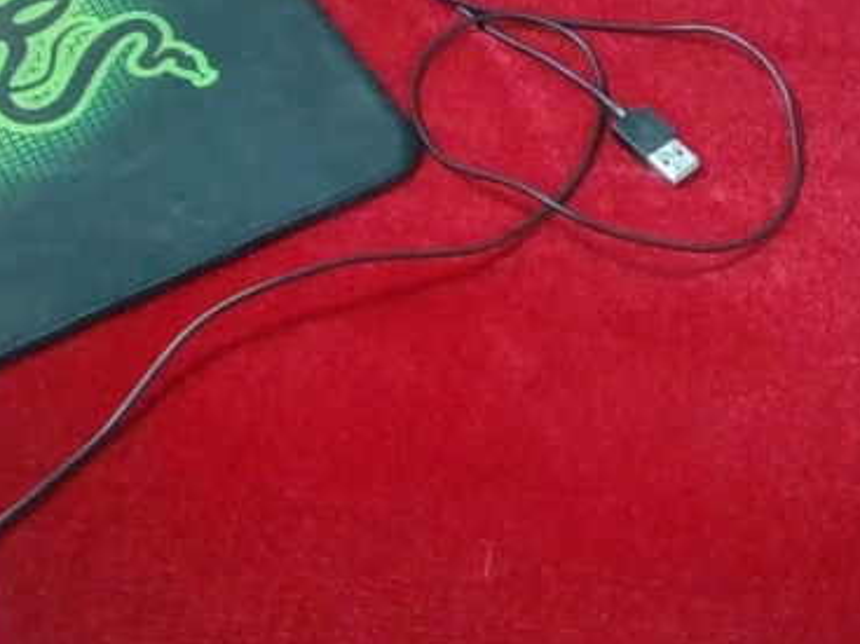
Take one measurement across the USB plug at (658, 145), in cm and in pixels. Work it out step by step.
Actual span ≈ 3.1 cm
Opposite edges: (622, 115), (692, 173)
Span in the image = √((692 - 622)² + (173 - 115)²) = 91 px
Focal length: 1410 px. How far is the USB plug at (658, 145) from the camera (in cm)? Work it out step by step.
Distance = focal length · actual span / span in the image = 1410 · 3.1 / 91 = 48.0 cm
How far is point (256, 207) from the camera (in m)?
0.455
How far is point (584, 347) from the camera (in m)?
0.418
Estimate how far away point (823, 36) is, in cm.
49.5
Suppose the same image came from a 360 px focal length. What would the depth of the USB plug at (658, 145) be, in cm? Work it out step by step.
Distance = focal length · actual span / span in the image = 360 · 3.1 / 91 = 12.3 cm
